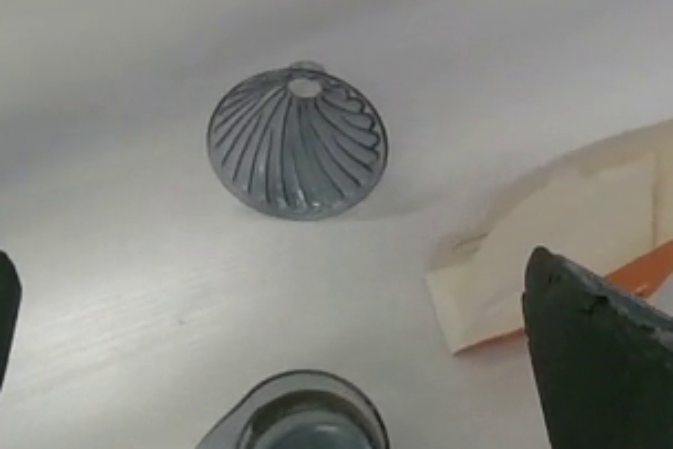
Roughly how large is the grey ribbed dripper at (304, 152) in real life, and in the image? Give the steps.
Real span: about 10.5 cm
Opposite edges: (237, 85), (355, 202)
Span in pixels = sqrt((355 - 237)^2 + (202 - 85)^2) = 166 px
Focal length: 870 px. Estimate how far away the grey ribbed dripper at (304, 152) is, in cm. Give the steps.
Depth = focal length * real span / span in pixels = 870 * 10.5 / 166 = 55.0 cm
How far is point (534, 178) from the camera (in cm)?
46.9
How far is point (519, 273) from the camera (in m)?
0.45
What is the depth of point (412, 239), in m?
0.55
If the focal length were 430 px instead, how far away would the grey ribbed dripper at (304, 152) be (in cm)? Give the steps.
Depth = focal length * real span / span in pixels = 430 * 10.5 / 166 = 27.2 cm
